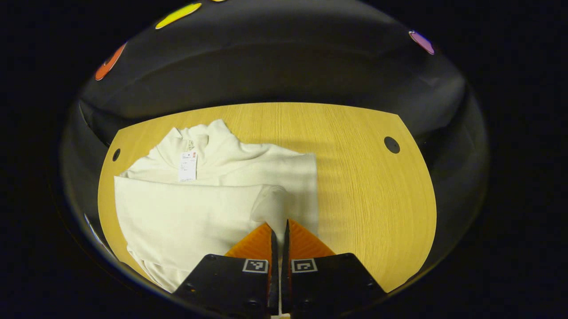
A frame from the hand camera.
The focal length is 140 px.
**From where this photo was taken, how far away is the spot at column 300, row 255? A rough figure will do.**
8 centimetres

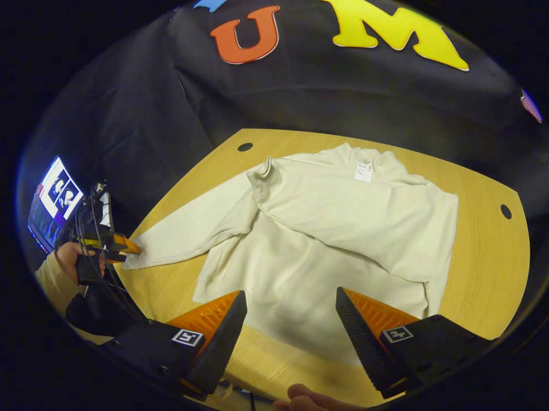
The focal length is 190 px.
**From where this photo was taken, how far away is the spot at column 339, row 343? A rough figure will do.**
18 centimetres

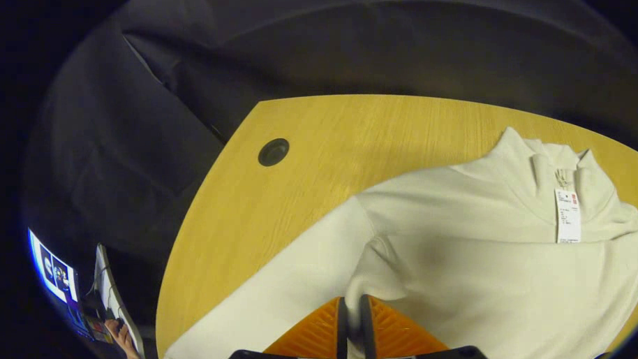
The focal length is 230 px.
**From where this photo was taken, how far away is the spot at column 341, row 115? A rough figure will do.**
33 centimetres

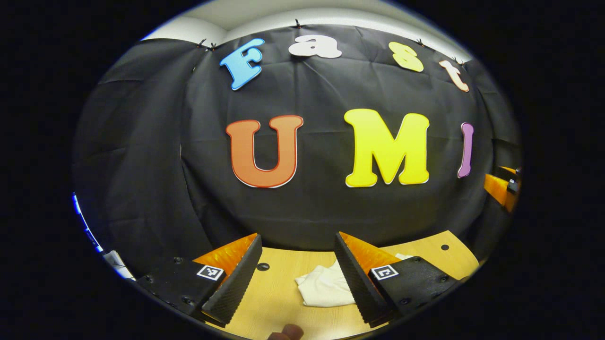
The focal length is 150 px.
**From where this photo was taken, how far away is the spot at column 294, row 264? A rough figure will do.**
43 centimetres

